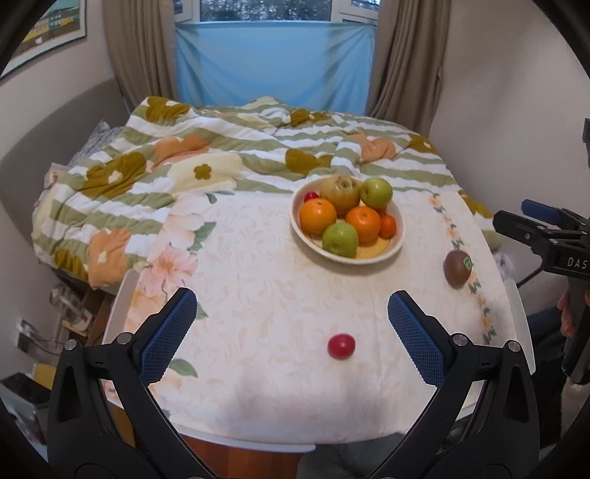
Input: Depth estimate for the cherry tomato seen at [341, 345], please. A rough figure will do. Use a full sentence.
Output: From where the picture was taken, the cherry tomato seen at [341, 345] is about 9 in away.
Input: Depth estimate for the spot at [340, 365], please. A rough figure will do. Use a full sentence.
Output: From where the picture was taken, the spot at [340, 365] is about 9 in away.
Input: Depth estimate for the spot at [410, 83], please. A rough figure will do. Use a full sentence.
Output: From where the picture was taken, the spot at [410, 83] is about 44 in away.
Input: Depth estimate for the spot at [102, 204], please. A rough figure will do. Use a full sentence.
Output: From where the picture was taken, the spot at [102, 204] is about 25 in away.
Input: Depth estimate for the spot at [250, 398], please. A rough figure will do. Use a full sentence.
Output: From where the picture was taken, the spot at [250, 398] is about 8 in away.
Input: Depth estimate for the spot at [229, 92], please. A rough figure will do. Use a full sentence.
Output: From where the picture was taken, the spot at [229, 92] is about 53 in away.
